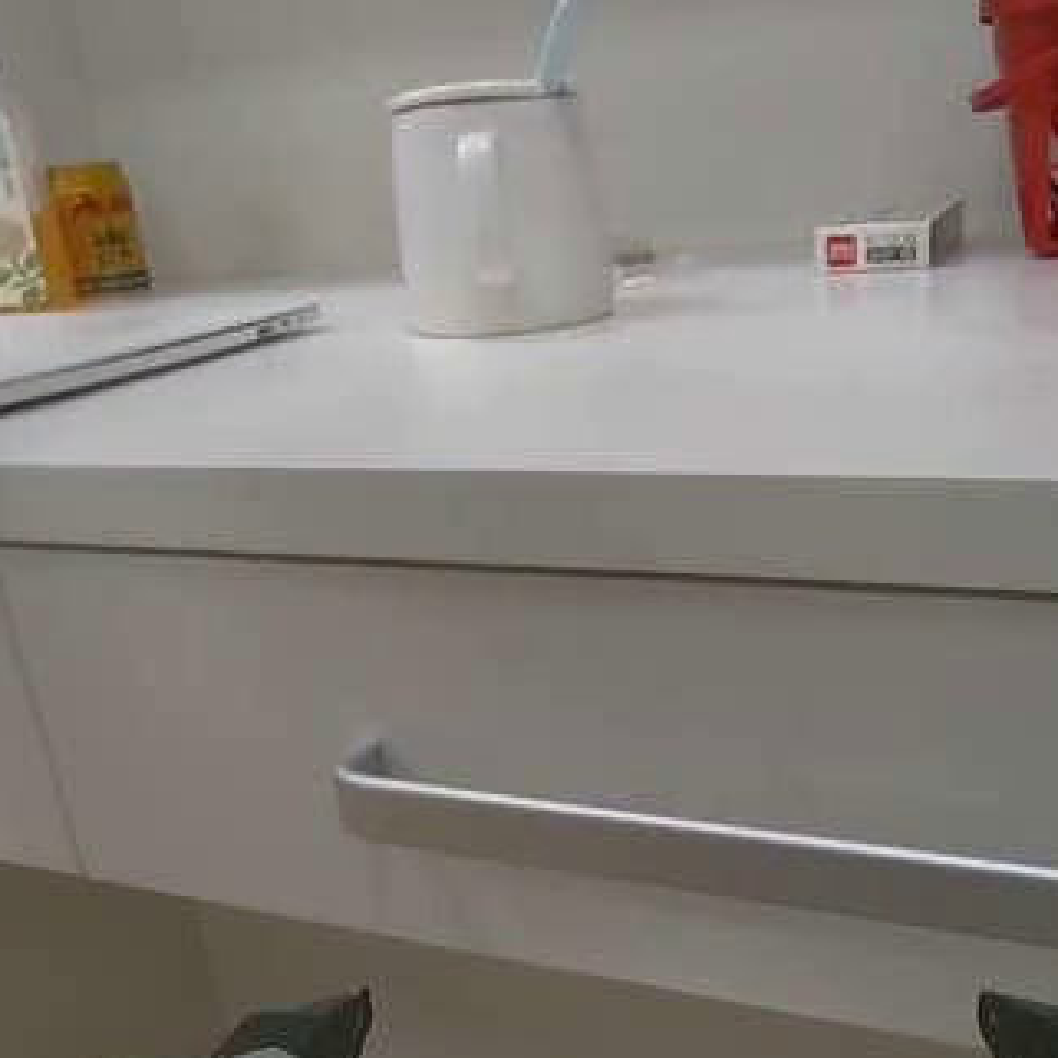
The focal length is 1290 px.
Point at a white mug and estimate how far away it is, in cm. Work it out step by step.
Pixel: (502, 225)
Edge pixels: (400, 217), (597, 197)
Span in the image = sqrt((597 - 400)^2 + (217 - 197)^2) = 198 px
True span ≈ 8.1 cm
Depth = focal length * true span / span in the image = 1290 * 8.1 / 198 = 52.8 cm
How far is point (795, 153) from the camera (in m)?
0.781
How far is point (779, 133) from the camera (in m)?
0.779
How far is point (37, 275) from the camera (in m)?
0.806
